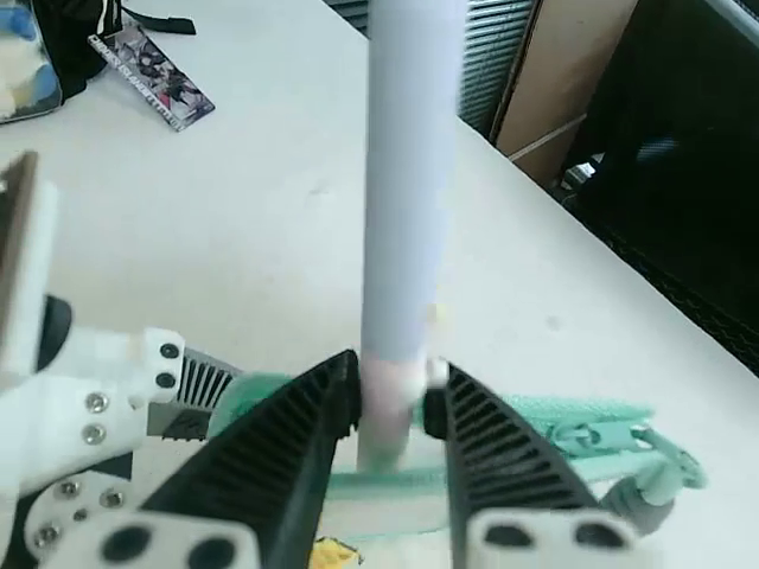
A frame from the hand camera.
(1) Guess how far the white pen is from the lens. In millimetres, please. Tell me briefly.
Solution: 101 millimeters, roughly.
(2) The printed card — real length? In millimetres, please. Tell me briefly.
Solution: It's 101 millimeters long.
(3) dist the white pen at column 397, row 202 to the printed card at column 152, row 65? In millimetres, please. Tell me briefly.
Solution: Straight line: 484 millimeters.
